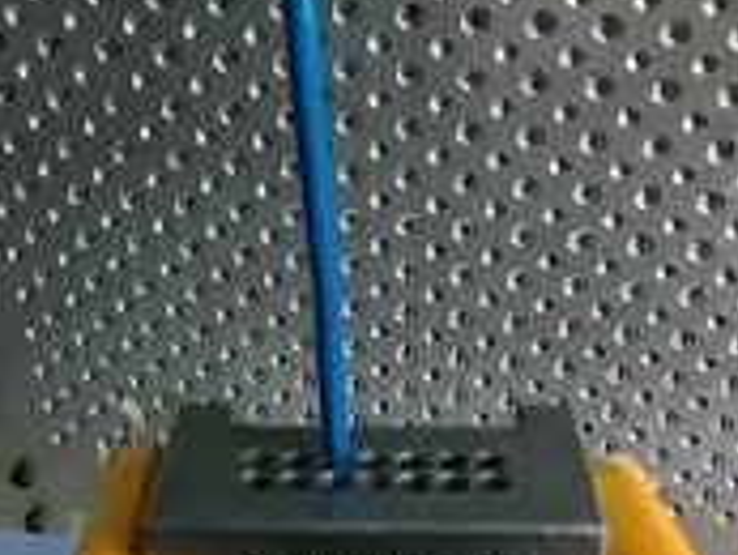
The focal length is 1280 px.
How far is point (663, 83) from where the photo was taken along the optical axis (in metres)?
0.405

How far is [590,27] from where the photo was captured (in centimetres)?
39.4

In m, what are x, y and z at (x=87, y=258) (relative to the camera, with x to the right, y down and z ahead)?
(-0.106, -0.007, 0.484)

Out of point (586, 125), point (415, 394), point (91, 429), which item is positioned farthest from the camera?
point (91, 429)

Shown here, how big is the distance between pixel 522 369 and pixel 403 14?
151 mm

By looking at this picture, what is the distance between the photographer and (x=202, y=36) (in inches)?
16.43

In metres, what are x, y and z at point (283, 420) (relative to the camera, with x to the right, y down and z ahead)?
(-0.035, 0.058, 0.520)

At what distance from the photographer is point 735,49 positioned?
391mm

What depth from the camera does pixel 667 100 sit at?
0.408m

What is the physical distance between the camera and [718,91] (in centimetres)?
40.1

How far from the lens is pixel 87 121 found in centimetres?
44.5

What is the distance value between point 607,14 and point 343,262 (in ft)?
0.438

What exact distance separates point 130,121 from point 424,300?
0.124 meters

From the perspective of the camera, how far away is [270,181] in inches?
17.78

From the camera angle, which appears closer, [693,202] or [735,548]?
[693,202]

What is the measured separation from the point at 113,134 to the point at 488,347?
15.8 centimetres

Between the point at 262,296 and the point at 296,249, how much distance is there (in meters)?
0.027

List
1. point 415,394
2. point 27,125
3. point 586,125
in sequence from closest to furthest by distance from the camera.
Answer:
point 586,125
point 27,125
point 415,394

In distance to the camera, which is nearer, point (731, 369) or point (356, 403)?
point (731, 369)

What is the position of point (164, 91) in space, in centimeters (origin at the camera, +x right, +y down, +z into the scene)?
(-6.9, -6.2, 43.2)

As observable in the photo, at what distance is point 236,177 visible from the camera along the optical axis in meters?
0.450

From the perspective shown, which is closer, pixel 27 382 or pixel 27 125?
pixel 27 125

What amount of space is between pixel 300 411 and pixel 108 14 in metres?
0.181
